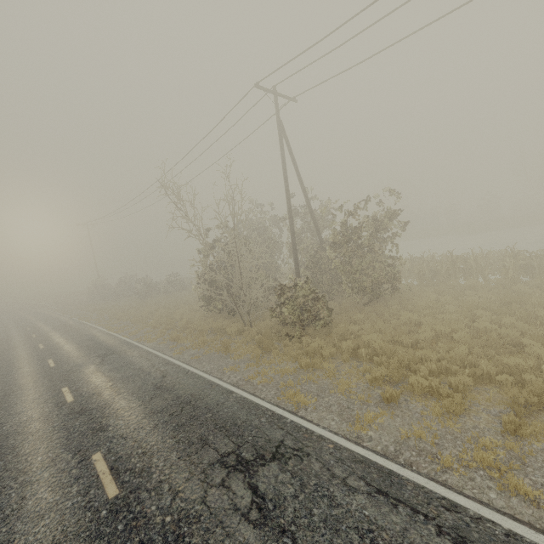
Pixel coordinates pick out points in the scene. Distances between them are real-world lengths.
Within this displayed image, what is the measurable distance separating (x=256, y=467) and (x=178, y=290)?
31756mm

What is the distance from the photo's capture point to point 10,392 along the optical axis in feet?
37.4

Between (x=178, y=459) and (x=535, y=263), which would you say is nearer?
(x=178, y=459)

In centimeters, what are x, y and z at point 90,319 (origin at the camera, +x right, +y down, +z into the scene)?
(-1775, 462, 2661)

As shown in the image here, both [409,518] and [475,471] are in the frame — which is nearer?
[409,518]

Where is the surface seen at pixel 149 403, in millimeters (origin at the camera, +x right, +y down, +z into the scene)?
(-3789, 4051, 8391)

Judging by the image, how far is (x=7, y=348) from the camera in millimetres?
19766

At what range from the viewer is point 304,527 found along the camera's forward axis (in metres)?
4.03

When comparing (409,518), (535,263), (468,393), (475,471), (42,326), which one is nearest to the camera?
(409,518)

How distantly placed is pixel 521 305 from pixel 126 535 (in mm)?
14238

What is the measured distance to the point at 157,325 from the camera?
18969 mm

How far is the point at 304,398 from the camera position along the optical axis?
7602 millimetres

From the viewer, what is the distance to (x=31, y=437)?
25.4ft

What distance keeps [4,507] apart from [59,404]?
446 centimetres

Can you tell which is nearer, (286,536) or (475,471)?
(286,536)

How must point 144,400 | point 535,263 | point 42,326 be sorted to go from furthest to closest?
point 42,326 > point 535,263 > point 144,400

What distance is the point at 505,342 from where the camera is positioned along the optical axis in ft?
28.4

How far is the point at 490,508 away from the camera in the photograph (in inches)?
154

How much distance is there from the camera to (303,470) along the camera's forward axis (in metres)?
5.04

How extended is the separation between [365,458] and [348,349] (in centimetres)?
497

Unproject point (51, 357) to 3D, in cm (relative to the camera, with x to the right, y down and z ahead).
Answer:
(-1242, 481, 1532)
